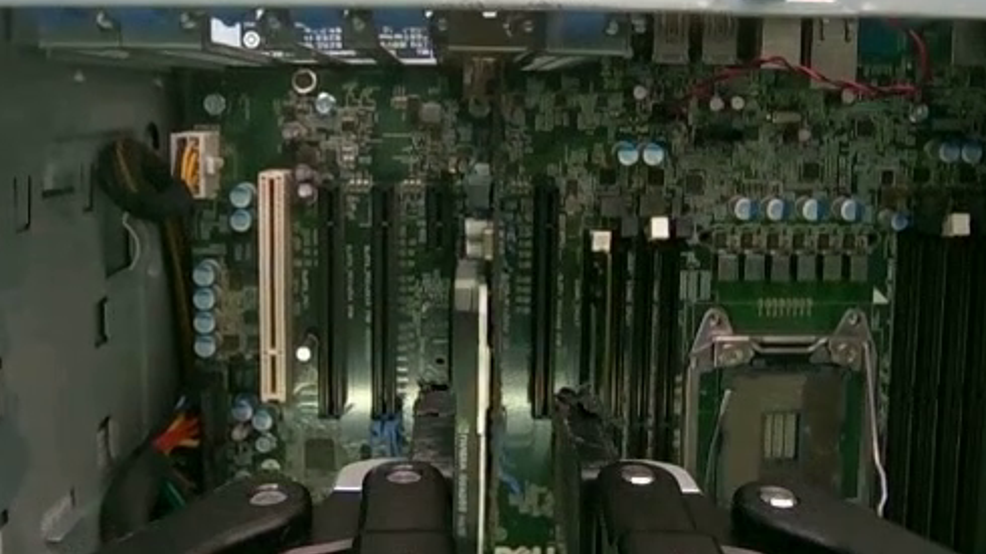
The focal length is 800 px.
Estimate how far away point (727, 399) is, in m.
0.31
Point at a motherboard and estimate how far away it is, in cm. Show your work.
Pixel: (652, 224)
Edge pixels: (195, 361), (896, 297)
Apparent size = √((896 − 195)² + (361 − 297)²) = 704 px
Real size ≈ 27.6 cm
Depth = focal length × real size / apparent size = 800 × 27.6 / 704 = 31.4 cm
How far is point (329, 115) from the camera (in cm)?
30.0
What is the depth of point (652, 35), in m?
0.29
